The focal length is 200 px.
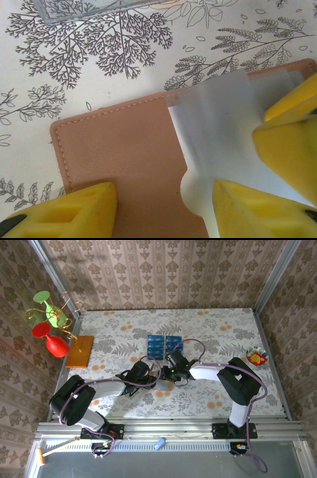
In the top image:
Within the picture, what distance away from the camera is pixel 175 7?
120 millimetres

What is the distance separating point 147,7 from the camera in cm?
11.7

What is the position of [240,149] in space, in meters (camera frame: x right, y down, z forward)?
(0.045, 0.017, 0.110)

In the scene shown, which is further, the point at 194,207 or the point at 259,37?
the point at 259,37

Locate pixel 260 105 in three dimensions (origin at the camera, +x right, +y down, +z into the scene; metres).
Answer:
(0.059, -0.008, 0.117)

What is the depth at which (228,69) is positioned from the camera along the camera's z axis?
11.9cm

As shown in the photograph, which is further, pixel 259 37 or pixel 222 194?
pixel 259 37

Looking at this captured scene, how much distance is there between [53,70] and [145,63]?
0.158ft

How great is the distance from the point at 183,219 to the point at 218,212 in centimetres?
2.3

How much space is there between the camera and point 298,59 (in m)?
0.13

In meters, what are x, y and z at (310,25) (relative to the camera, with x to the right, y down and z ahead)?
(0.103, -0.063, 0.133)

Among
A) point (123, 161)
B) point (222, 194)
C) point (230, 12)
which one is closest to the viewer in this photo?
point (222, 194)

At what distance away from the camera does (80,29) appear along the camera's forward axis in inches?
4.29

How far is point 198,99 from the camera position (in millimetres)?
112

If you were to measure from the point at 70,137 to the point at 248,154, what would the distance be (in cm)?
9.4

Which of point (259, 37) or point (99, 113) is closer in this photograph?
point (99, 113)

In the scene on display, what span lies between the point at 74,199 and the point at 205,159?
66 millimetres

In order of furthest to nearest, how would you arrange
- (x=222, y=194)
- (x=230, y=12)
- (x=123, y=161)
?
1. (x=230, y=12)
2. (x=123, y=161)
3. (x=222, y=194)

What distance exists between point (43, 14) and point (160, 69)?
6.9 cm

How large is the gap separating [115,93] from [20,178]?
2.35 inches

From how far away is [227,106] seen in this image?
4.47 inches

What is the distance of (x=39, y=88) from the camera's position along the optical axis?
0.331 feet

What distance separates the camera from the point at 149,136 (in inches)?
4.15
